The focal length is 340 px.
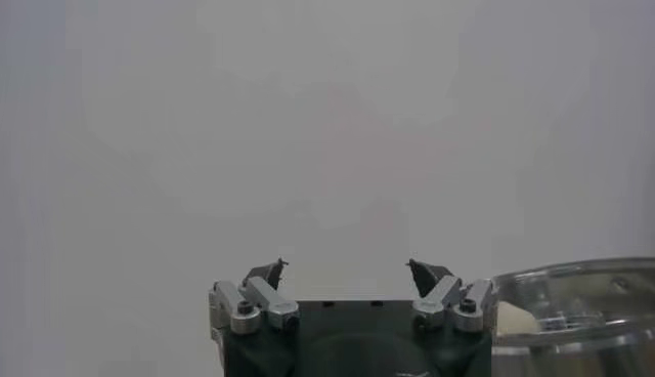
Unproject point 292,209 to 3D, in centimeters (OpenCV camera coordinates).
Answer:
(-6.8, 3.6, 61.9)

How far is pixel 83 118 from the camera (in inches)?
22.59

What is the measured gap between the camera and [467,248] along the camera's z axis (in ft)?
2.135

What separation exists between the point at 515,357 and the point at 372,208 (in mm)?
380

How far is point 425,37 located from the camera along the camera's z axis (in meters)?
0.635

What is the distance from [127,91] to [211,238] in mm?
293

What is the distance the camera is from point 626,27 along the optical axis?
0.674 m

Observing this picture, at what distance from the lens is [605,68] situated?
0.669 m

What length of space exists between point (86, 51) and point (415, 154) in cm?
60.5

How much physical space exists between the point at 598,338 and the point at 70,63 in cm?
78.9

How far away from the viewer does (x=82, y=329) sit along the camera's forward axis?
1.884 feet

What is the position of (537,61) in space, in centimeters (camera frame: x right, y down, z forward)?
(41.3, -25.3, 66.0)

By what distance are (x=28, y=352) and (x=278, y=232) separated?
459 mm

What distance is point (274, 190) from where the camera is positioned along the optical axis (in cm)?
61.5

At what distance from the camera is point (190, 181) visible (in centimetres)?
59.8

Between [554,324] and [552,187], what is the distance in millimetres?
303

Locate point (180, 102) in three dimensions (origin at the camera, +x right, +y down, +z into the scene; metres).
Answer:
(-0.263, -0.153, 0.592)

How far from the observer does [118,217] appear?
0.584 meters
